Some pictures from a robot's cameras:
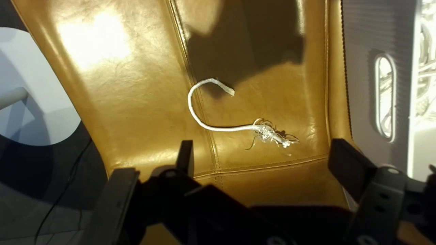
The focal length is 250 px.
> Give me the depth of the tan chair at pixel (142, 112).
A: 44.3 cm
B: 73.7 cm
A
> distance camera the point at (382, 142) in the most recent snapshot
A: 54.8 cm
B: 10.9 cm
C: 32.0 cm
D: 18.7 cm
C
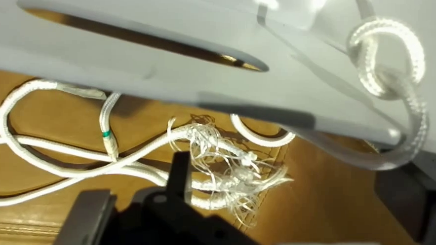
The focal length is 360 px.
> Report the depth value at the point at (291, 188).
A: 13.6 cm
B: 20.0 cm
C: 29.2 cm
C
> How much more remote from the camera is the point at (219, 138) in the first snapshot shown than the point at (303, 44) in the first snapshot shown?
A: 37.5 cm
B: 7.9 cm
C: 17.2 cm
B
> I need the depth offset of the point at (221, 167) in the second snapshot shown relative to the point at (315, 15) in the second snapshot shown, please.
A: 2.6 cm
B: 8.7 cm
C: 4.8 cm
C
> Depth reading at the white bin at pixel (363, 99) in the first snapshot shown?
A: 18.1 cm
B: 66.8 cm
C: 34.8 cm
C
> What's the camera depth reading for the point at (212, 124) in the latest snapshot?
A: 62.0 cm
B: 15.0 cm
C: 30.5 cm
C
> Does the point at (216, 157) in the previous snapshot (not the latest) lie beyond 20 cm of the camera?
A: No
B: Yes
B
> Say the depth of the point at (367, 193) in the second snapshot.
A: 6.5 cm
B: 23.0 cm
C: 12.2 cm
B
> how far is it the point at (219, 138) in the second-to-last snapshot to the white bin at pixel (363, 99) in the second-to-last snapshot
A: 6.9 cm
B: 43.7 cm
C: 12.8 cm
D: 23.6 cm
D
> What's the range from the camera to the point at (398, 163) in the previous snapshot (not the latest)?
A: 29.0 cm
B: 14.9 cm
A
